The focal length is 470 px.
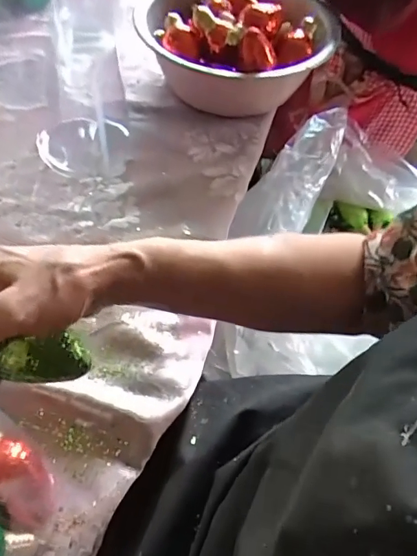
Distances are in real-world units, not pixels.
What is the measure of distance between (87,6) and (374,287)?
0.761m

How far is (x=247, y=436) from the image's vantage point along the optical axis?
40.6 cm

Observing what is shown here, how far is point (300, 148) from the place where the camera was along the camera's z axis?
2.466 ft

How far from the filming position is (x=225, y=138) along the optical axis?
682mm

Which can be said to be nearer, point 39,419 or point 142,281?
point 142,281

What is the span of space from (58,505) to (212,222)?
0.352 meters

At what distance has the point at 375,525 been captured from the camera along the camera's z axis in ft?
0.461

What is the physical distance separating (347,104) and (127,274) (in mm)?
696

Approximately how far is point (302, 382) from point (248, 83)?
38.9 cm

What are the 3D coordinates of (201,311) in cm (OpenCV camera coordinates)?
(-0.6, 2.4, 33.1)

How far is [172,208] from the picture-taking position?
589 mm

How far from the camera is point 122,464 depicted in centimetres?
41.1

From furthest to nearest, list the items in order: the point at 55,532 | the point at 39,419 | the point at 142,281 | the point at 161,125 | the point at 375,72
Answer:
the point at 375,72
the point at 161,125
the point at 39,419
the point at 55,532
the point at 142,281

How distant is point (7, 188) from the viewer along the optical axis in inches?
23.56

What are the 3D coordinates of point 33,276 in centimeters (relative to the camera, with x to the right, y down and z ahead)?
(-9.4, -0.1, 25.2)

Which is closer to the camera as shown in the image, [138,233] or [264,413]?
[264,413]

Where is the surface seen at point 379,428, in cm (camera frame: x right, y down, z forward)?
(6.5, 5.7, 17.7)

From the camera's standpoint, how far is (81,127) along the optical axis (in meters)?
0.682

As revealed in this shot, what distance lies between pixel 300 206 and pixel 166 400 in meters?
0.403

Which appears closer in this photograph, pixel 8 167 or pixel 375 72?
pixel 8 167

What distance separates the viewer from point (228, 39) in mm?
631

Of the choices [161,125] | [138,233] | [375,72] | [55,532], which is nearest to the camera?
[55,532]

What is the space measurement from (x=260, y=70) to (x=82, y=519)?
0.553 metres
